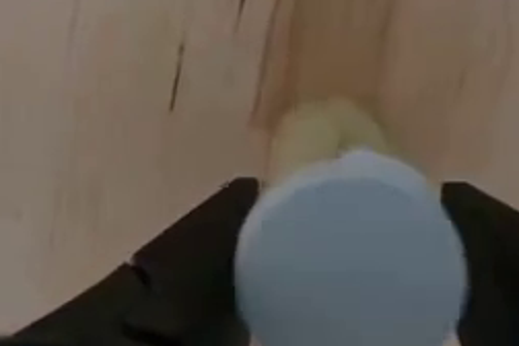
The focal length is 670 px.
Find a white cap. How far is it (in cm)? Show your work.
Location: (353, 266)
Endpoints: (247, 324), (452, 222)
Size in pixels = √((452 - 247)² + (324 - 222)²) = 229 px
True size ≈ 2.5 cm
Depth = focal length × true size / size in pixels = 670 × 2.5 / 229 = 7.3 cm
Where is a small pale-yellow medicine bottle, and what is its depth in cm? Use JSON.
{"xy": [326, 128], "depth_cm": 12.0}
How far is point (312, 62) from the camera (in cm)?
13.0
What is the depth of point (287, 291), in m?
0.072
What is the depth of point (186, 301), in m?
0.067
